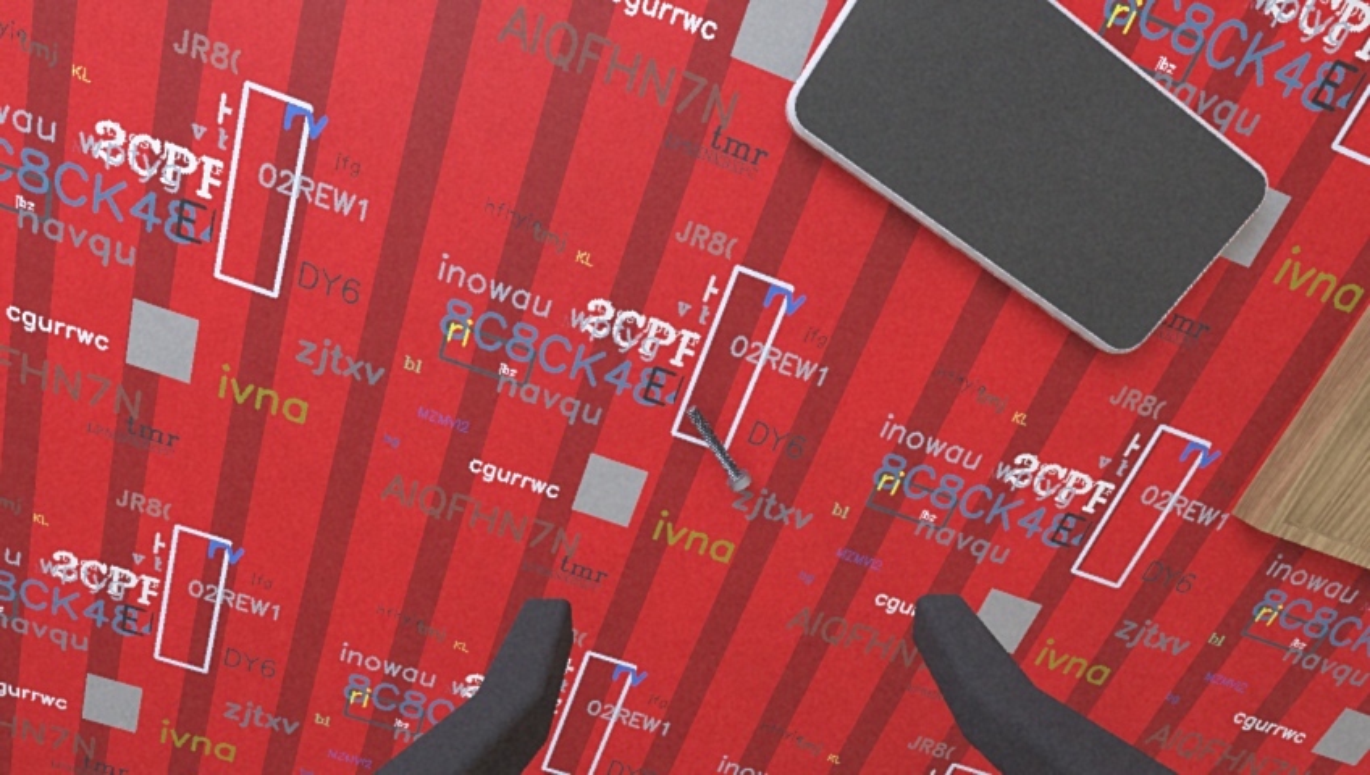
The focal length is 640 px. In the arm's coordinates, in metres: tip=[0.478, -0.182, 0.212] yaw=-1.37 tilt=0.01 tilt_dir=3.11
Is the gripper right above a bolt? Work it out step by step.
Bolt: at (718, 449)
Spot straight below the gripper: (715, 410)
Gap right in the image ≈ 0.001 m
Gap up in the image ≈ -0.014 m
Image right, in the arm's axes = (cos(yaw), sin(yaw)) = (cos(-1.37), sin(-1.37)) = (0.199, -0.980)
Image up, in the arm's axes = (-sin(yaw), cos(yaw)) = (0.980, 0.199)
Move = gap right × image right + gap up × image up = 0.001 × (0.199, -0.980) + (-0.014) × (0.980, 0.199) = (-0.014, -0.004) m
New position = tip + move = (0.478, -0.182) + (-0.014, -0.004) = (0.464, -0.186) m
Distance to move = √((-0.014)² + (-0.004)²) = 0.015 m
Lined up (within 0.02 m)? 0.015 < 0.02, so yes
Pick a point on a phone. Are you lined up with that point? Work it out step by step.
Phone: at (1029, 154)
Spot straight below the gripper: (715, 410)
Gap right in the image ≈ 0.103 m
Gap up in the image ≈ 0.090 m
Image right, in the arm's axes = (cos(yaw), sin(yaw)) = (cos(-1.37), sin(-1.37)) = (0.199, -0.980)
Image up, in the arm's axes = (-sin(yaw), cos(yaw)) = (0.980, 0.199)
Move = gap right × image right + gap up × image up = 0.103 × (0.199, -0.980) + 0.090 × (0.980, 0.199) = (0.109, -0.083) m
New position = tip + move = (0.478, -0.182) + (0.109, -0.083) = (0.587, -0.265) m
Distance to move = √(0.109² + (-0.083)²) = 0.137 m
Lined up (within 0.02 m)? 0.137 ≥ 0.02, so no
